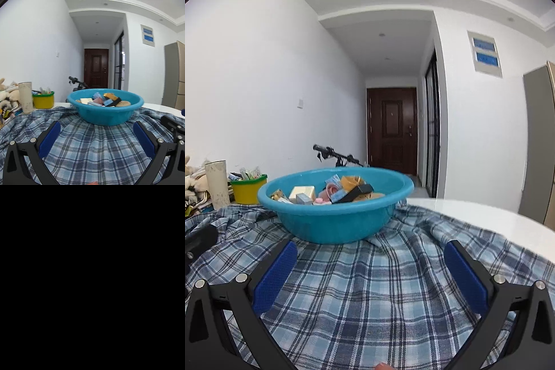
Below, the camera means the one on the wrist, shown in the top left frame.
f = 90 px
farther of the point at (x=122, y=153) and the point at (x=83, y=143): the point at (x=83, y=143)
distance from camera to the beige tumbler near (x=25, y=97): 345 mm
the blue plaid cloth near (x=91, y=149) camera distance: 194 mm
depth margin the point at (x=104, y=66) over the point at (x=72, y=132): 3804 mm
